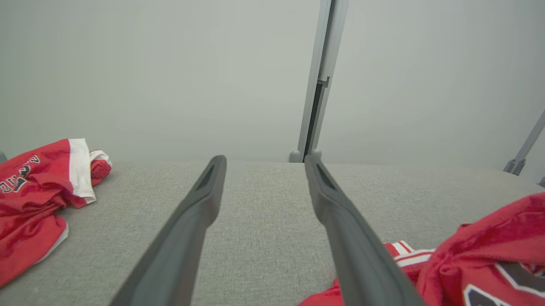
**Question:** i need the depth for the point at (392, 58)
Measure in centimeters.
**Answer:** around 66.1cm

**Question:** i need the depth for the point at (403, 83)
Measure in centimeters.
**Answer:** around 70.2cm

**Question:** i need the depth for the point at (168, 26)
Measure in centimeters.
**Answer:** around 53.5cm

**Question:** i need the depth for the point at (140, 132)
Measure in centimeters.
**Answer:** around 64.4cm

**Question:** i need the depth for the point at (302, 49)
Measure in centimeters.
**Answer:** around 61.0cm

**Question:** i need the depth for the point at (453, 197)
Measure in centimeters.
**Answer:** around 34.6cm

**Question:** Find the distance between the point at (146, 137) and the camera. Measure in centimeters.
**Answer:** around 65.5cm

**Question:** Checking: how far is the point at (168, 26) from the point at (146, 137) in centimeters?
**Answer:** around 33.6cm

